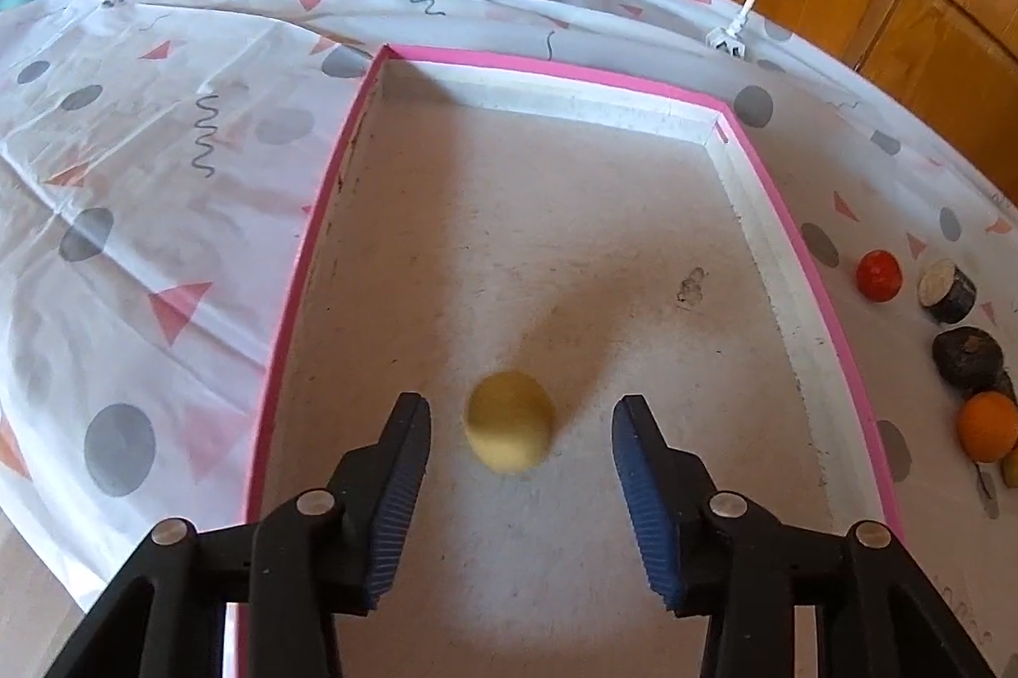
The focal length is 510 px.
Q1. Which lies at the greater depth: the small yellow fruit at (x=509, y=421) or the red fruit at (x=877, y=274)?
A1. The red fruit is more distant.

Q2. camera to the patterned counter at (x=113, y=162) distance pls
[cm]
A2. It's 18.4 centimeters away.

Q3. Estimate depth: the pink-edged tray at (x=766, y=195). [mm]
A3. 211 millimeters from the camera.

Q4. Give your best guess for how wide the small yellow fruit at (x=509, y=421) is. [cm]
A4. Somewhere near 2.7 centimeters.

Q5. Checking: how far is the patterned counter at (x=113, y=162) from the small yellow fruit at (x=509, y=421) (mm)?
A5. The distance is about 224 millimeters.

